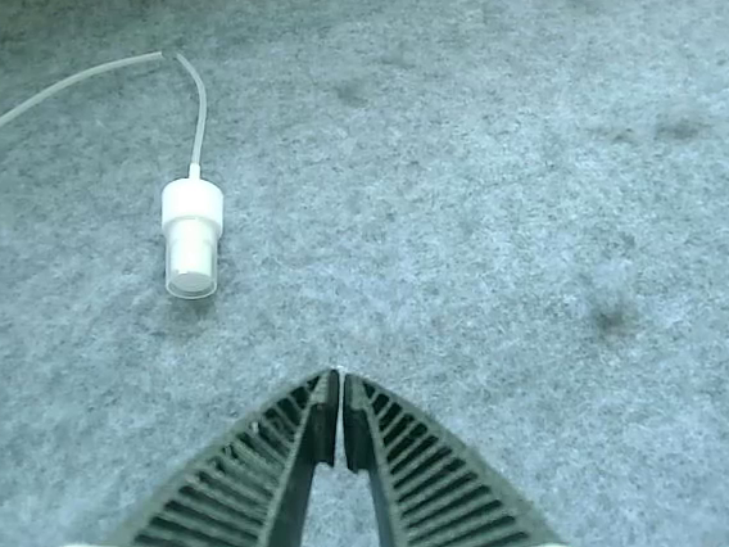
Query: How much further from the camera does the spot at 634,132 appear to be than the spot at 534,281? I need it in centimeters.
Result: 4 centimetres
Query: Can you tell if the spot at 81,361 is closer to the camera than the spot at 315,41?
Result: Yes
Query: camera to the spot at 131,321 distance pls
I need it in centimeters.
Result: 21 centimetres
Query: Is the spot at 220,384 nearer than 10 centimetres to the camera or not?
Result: No
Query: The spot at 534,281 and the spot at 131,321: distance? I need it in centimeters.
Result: 15 centimetres
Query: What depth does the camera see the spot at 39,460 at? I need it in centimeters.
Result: 18 centimetres
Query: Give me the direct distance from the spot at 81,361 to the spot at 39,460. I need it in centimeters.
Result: 3 centimetres
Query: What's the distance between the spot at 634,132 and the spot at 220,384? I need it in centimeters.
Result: 20 centimetres
